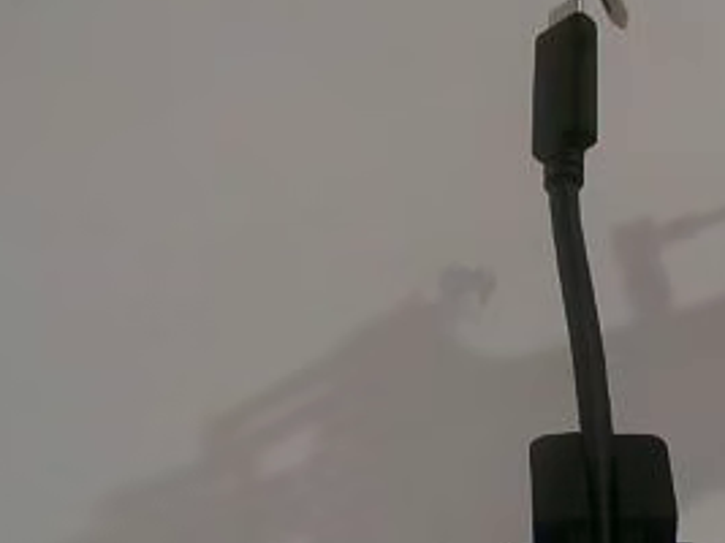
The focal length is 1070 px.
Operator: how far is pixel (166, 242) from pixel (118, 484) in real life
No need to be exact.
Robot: Approximately 9 centimeters.
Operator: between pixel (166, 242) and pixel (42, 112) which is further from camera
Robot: Pixel (42, 112).
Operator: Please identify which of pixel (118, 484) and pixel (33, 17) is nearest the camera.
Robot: Pixel (118, 484).
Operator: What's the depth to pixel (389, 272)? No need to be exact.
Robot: Approximately 34 centimeters.
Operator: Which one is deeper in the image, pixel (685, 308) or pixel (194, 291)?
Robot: Pixel (194, 291).
